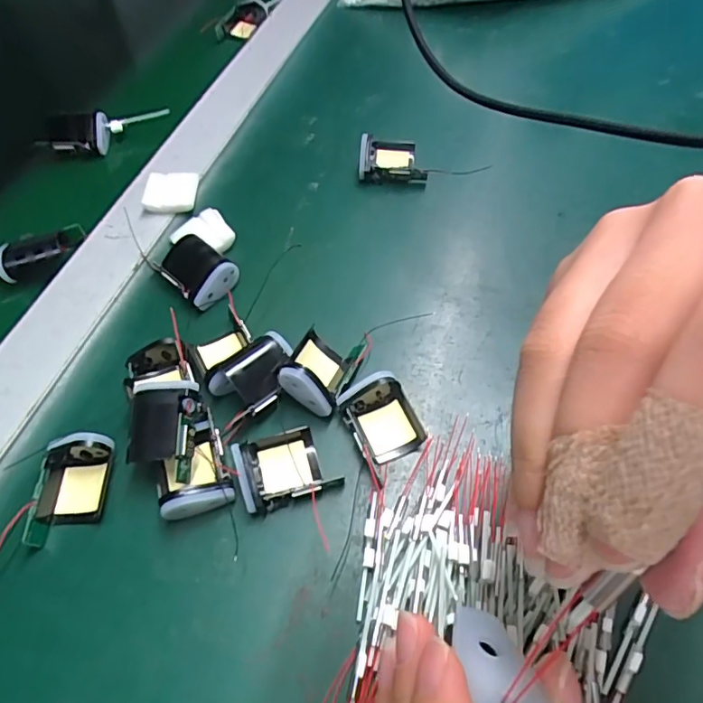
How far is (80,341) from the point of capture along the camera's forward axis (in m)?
0.327

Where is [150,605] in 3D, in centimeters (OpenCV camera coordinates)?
(-9.5, 12.0, 24.8)

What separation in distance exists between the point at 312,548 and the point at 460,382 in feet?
0.411

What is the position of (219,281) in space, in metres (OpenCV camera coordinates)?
(-0.085, -0.045, 0.337)

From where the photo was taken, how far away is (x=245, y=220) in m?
0.378

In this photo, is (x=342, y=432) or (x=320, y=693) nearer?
(x=320, y=693)

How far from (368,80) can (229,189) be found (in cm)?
17.8

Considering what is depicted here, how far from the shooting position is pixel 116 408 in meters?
0.299

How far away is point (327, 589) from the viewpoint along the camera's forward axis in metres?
0.250

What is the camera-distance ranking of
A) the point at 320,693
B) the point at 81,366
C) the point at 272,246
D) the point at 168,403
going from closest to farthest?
the point at 320,693 → the point at 168,403 → the point at 81,366 → the point at 272,246

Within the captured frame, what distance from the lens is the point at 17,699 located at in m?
0.230

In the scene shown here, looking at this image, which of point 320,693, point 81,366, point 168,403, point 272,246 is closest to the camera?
point 320,693

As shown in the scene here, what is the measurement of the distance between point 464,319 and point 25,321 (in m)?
0.281

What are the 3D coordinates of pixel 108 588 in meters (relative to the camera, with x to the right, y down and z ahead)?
(-0.117, 0.114, 0.253)

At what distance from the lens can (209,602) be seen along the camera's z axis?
24.9 cm

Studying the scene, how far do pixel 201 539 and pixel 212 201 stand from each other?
237 mm

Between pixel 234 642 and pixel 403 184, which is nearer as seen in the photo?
pixel 234 642

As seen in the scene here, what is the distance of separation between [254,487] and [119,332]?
14.0cm

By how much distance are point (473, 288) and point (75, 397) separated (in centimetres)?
25.4

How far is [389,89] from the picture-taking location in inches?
18.27

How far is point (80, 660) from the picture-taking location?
0.237 m

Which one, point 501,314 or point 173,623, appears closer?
point 173,623

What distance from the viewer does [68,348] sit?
324mm
